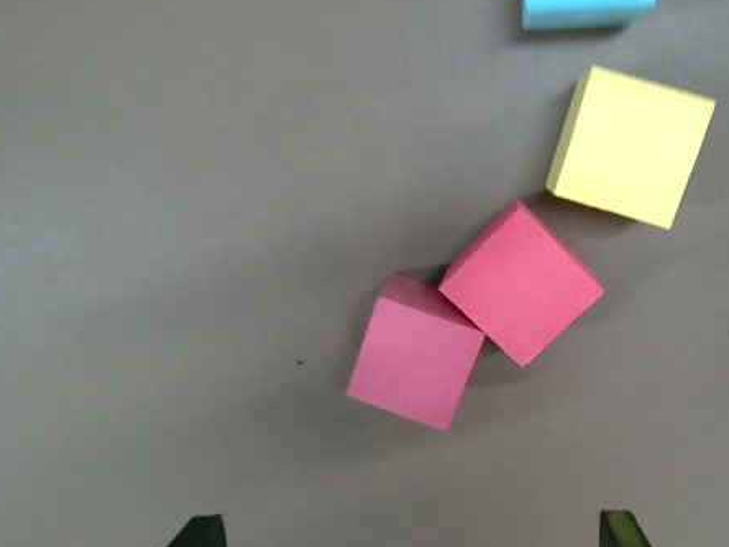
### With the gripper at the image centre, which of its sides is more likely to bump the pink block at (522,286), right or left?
Right.

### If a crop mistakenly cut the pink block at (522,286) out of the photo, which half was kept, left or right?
Left.

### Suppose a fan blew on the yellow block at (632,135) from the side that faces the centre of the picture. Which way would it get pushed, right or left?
Right.

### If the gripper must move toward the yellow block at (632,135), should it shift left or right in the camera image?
Right.

